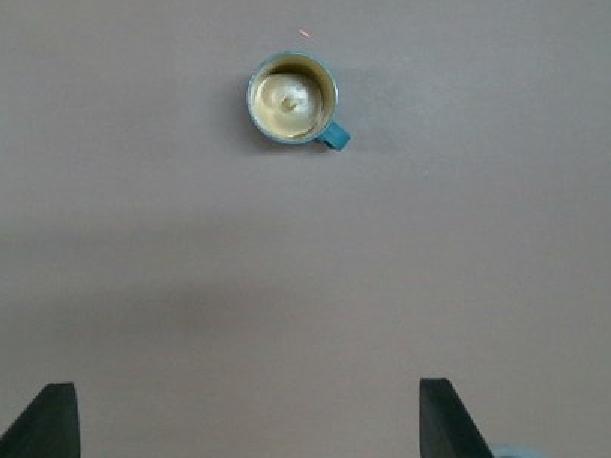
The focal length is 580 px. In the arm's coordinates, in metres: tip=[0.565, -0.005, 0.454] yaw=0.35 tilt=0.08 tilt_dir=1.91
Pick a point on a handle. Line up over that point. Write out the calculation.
Handle: at (335, 135)
Going straight down, the gripper lands at: (273, 218)
Offset right in the picture ≈ 0.063 m
Offset up in the picture ≈ 0.086 m
Picture right, in the arm's axes = (cos(yaw), sin(yaw)) = (cos(0.35), sin(0.35)) = (0.939, 0.343)
Picture up, in the arm's axes = (-sin(yaw), cos(yaw)) = (-0.343, 0.939)
Move = offset right · picture right + offset up · picture up = 0.063 · (0.939, 0.343) + 0.086 · (-0.343, 0.939) = (0.030, 0.102) m
Target = tip + move = (0.565, -0.005) + (0.030, 0.102) = (0.595, 0.097) m
Length of the move = √(0.030² + 0.102²) = 0.106 m
Lined up before moving (within 0.02 m)? 0.106 ≥ 0.02, so no
